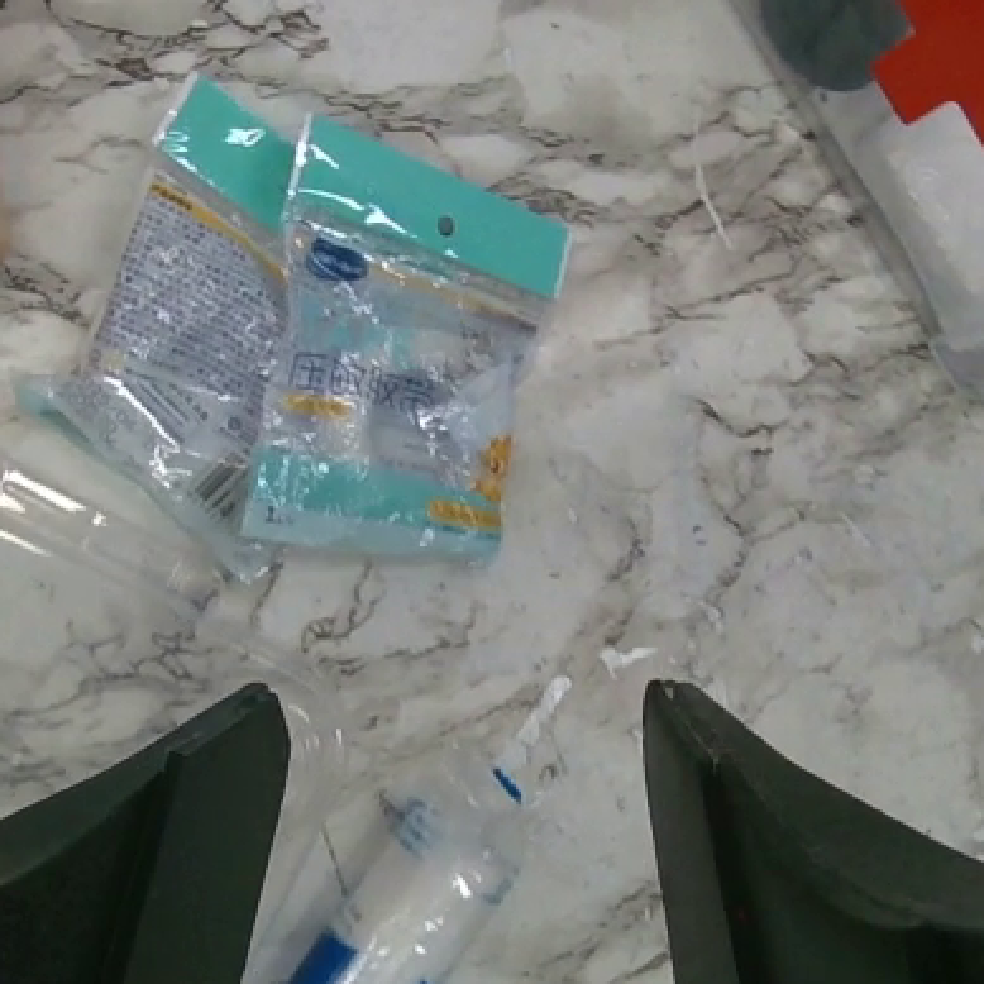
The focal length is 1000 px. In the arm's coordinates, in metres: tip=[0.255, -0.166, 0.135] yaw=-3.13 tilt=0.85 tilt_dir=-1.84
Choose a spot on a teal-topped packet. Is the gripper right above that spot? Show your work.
Teal-topped packet: at (426, 276)
Going straight down, the gripper lands at: (340, 622)
Error right in the image ≈ 0.019 m
Error up in the image ≈ 0.088 m
Image right, in the arm's axes = (cos(yaw), sin(yaw)) = (cos(-3.13), sin(-3.13)) = (-1.000, -0.012)
Image up, in the arm's axes = (-sin(yaw), cos(yaw)) = (0.012, -1.000)
Move = error right * image right + error up * image up = 0.019 * (-1.000, -0.012) + 0.088 * (0.012, -1.000) = (-0.018, -0.088) m
Target = tip + move = (0.255, -0.166) + (-0.018, -0.088) = (0.237, -0.254) m
Distance to move = sqrt((-0.018)^2 + (-0.088)^2) = 0.090 m
Lined up (within 0.02 m)? 0.090 >= 0.02, so no
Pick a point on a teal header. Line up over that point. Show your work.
Teal header: at (375, 188)
Going straight down, the gripper lands at: (340, 622)
Error right in the image ≈ 0.005 m
Error up in the image ≈ 0.106 m
Image right, in the arm's axes = (cos(yaw), sin(yaw)) = (cos(-3.13), sin(-3.13)) = (-1.000, -0.012)
Image up, in the arm's axes = (-sin(yaw), cos(yaw)) = (0.012, -1.000)
Move = error right * image right + error up * image up = 0.005 * (-1.000, -0.012) + 0.106 * (0.012, -1.000) = (-0.004, -0.106) m
Target = tip + move = (0.255, -0.166) + (-0.004, -0.106) = (0.251, -0.272) m
Distance to move = sqrt((-0.004)^2 + (-0.106)^2) = 0.106 m
Lined up already (within 0.02 m)? 0.106 >= 0.02, so no
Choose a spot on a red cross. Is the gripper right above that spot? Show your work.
Red cross: at (970, 34)
Going straight down, the gripper lands at: (340, 622)
Error right in the image ≈ 0.135 m
Error up in the image ≈ 0.139 m
Image right, in the arm's axes = (cos(yaw), sin(yaw)) = (cos(-3.13), sin(-3.13)) = (-1.000, -0.012)
Image up, in the arm's axes = (-sin(yaw), cos(yaw)) = (0.012, -1.000)
Move = error right * image right + error up * image up = 0.135 * (-1.000, -0.012) + 0.139 * (0.012, -1.000) = (-0.133, -0.141) m
Target = tip + move = (0.255, -0.166) + (-0.133, -0.141) = (0.122, -0.307) m
Distance to move = sqrt((-0.133)^2 + (-0.141)^2) = 0.194 m
Lined up (within 0.02 m)? 0.194 >= 0.02, so no
